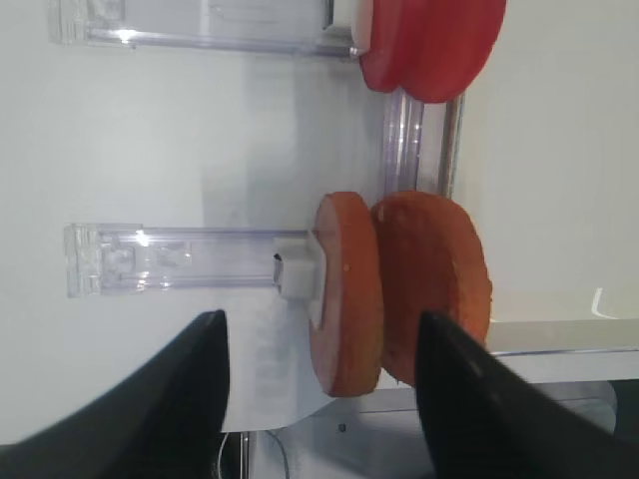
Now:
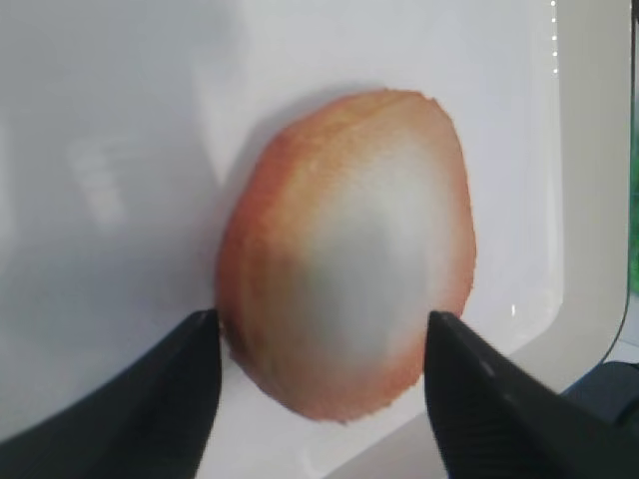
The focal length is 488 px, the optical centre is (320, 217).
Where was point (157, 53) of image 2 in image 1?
[570, 76]
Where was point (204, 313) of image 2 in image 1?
on the gripper
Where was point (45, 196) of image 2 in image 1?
[509, 120]
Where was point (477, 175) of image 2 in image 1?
out of view
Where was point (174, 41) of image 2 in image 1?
[578, 73]
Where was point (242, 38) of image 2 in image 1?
[605, 78]
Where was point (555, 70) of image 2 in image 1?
out of view
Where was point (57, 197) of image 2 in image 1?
[512, 122]
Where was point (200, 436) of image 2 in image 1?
on the gripper
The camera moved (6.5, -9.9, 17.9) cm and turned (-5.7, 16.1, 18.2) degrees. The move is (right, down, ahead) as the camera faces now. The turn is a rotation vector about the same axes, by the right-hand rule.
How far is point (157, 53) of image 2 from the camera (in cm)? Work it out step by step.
Match in image 1: (570, 76)
Lens distortion: small
Corrected for the turn = (570, 76) rotated by (5.7, -16.1, -18.2) degrees = (364, -11)
Disparity in x = 364 - 157 = 207 px
Pixels from centre = 364 - 320 = 44 px
Depth = (focal length * move right - pixels from centre * move ahead) / disparity = (488 * 6.5 - 44 * 17.9) / 207 = (3172 - 787.6) / 207 = 2384.4 / 207 = 11.5 cm
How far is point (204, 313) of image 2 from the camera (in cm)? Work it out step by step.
Match in image 1: it moves with the camera, so can't triangulate
Estimated depth: about 11.4 cm
